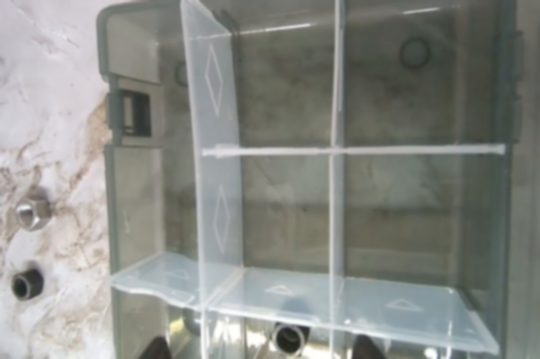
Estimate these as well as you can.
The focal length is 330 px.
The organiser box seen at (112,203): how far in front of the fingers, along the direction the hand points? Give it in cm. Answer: 9.8cm
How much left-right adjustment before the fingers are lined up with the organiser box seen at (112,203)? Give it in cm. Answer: Left 8.4cm
